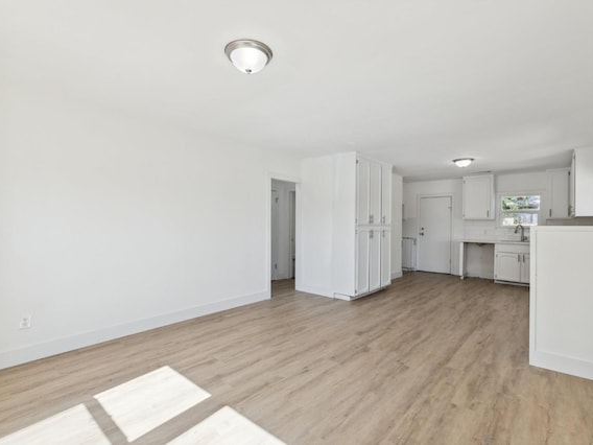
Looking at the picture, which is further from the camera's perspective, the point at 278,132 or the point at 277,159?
the point at 277,159

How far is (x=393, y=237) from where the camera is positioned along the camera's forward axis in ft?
23.2

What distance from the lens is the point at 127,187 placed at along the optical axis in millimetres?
3441

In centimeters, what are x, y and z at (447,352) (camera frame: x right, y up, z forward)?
(156, -135, 311)

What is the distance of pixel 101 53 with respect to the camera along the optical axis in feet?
7.10

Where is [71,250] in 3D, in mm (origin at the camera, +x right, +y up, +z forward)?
(-2276, -279, 3022)

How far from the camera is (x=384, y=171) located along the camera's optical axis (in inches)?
232

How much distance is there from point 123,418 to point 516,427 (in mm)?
2594

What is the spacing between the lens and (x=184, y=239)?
156 inches

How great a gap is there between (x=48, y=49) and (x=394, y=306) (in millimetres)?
4968

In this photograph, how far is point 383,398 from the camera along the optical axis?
227cm

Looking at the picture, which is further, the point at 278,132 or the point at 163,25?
the point at 278,132

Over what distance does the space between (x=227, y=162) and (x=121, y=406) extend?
3.22 m

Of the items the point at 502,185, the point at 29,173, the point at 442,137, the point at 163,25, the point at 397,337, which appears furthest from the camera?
the point at 502,185

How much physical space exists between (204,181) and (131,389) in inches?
104

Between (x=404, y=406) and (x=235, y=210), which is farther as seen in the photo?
(x=235, y=210)

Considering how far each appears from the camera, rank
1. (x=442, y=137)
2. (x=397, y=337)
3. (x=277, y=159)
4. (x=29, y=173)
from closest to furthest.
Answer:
1. (x=29, y=173)
2. (x=397, y=337)
3. (x=442, y=137)
4. (x=277, y=159)

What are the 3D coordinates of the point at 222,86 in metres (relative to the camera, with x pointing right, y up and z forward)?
(-0.65, 1.21, 2.65)

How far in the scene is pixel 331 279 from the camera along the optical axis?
5.33 metres

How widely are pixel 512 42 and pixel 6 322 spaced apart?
4541 millimetres

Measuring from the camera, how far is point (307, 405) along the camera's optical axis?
2161 mm

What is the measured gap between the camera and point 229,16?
1.76m

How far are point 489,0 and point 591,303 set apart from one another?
272 cm
